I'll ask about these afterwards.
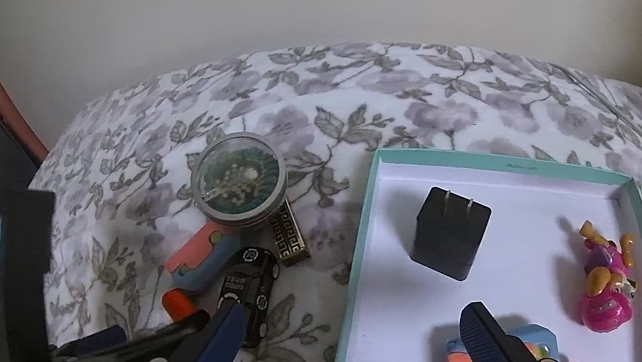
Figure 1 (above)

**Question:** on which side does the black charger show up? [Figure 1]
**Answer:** right

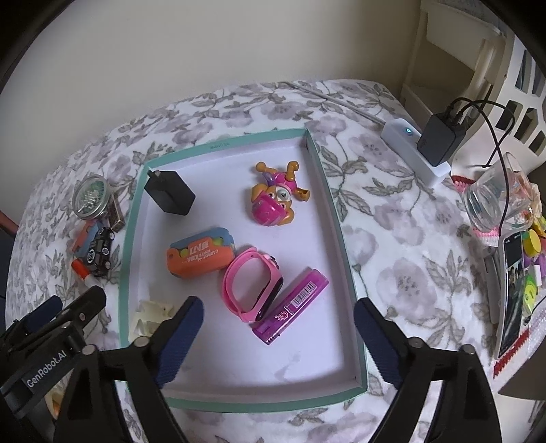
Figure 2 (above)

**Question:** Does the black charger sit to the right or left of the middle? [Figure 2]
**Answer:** left

